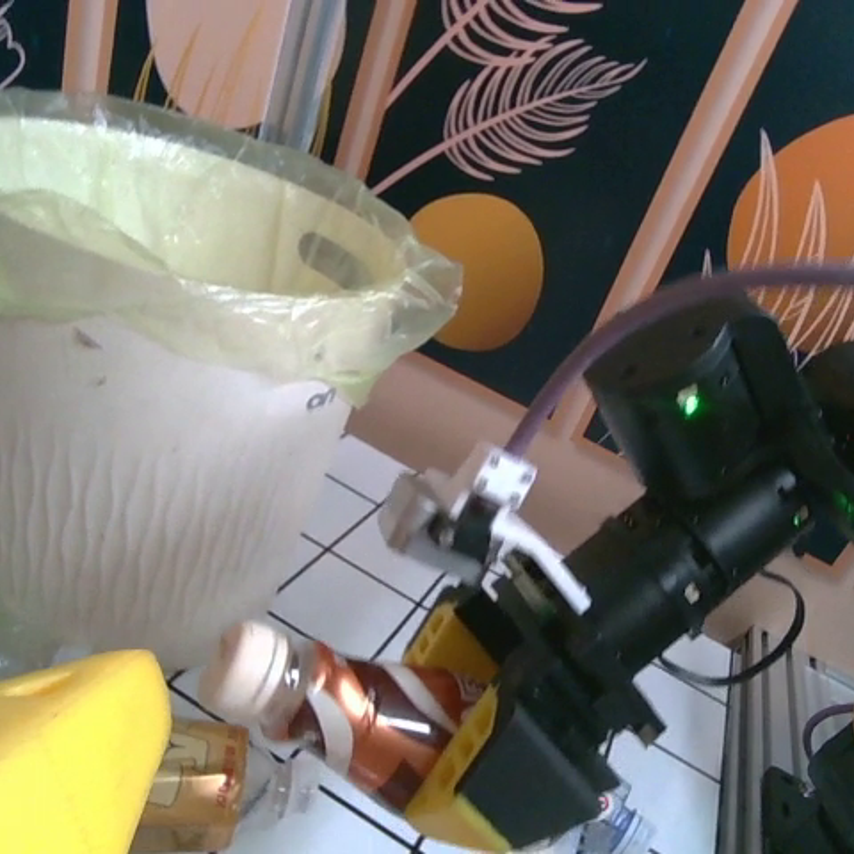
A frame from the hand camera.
Compared with the jaws, the bag-lined white bin at (132,445) is off to the left.
Along the gripper's pointing direction, the bag-lined white bin at (132,445) lies ahead of the fingertips by 25.8 centimetres.
